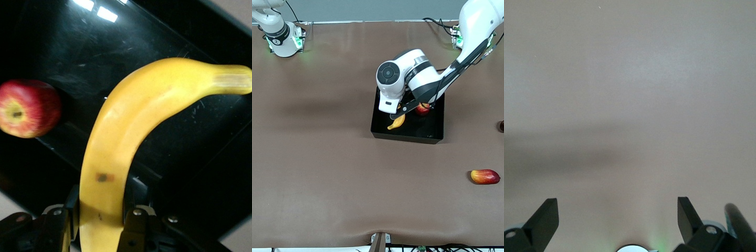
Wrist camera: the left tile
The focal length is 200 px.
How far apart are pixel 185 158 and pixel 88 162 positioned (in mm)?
160

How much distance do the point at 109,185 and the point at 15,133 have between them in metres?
0.142

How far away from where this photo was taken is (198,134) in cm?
24.8

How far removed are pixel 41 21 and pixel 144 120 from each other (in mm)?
210

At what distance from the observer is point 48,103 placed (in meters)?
0.223

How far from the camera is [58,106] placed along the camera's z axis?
24.3 cm

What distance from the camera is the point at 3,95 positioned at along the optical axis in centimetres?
21.1

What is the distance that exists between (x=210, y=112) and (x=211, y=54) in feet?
0.207

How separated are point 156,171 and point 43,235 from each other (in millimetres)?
197

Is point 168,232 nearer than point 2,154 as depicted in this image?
Yes

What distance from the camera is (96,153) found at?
0.132 meters

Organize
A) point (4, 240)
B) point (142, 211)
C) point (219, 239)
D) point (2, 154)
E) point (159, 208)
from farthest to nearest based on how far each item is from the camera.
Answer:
point (159, 208), point (2, 154), point (219, 239), point (142, 211), point (4, 240)

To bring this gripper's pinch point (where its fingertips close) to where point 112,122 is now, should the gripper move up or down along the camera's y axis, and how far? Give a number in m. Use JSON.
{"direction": "up", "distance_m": 0.066}

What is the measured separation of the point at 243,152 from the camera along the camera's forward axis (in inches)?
8.46

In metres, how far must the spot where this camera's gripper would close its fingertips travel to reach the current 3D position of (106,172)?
0.045

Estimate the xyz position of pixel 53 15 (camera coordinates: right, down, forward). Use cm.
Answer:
(-8.8, -13.4, 24.1)

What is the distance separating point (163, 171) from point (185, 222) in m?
0.159

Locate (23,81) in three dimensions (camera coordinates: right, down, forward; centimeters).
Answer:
(-11.5, -5.0, 22.2)

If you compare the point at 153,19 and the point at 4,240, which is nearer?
the point at 4,240

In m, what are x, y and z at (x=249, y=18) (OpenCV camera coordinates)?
(0.123, -0.108, 0.210)

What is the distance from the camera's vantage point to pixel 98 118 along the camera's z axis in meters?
0.133

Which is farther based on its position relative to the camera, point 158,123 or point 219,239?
point 219,239

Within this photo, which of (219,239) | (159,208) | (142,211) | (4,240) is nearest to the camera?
(4,240)

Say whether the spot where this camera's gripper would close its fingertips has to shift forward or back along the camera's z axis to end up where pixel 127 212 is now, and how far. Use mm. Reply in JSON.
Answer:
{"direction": "back", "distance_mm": 42}

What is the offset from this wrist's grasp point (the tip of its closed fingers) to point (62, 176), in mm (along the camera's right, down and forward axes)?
(-67, 4, 107)

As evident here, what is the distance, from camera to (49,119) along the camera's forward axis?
227mm

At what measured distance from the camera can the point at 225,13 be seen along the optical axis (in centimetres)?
13.2
